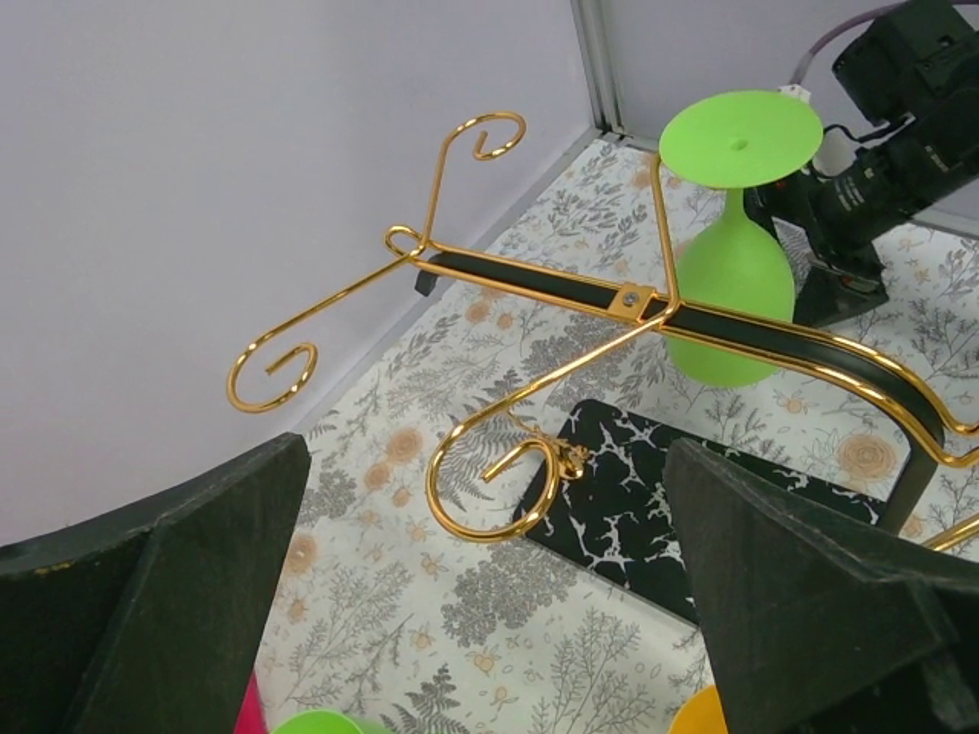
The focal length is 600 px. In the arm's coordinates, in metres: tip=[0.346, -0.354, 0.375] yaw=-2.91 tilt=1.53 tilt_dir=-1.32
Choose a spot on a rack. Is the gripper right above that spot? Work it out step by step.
Rack: at (536, 279)
Where the gripper would land: (632, 690)
Offset right in the picture ≈ 0.002 m
Offset up in the picture ≈ 0.147 m
Picture right, in the arm's axes = (cos(yaw), sin(yaw)) = (cos(-2.91), sin(-2.91)) = (-0.973, -0.230)
Picture up, in the arm's axes = (-sin(yaw), cos(yaw)) = (0.230, -0.973)
Move = offset right · picture right + offset up · picture up = 0.002 · (-0.973, -0.230) + 0.147 · (0.230, -0.973) = (0.032, -0.143) m
New position = tip + move = (0.346, -0.354) + (0.032, -0.143) = (0.378, -0.497) m
Length of the move = √(0.032² + (-0.143)²) = 0.147 m
Lined up (within 0.02 m)? 0.147 ≥ 0.02, so no
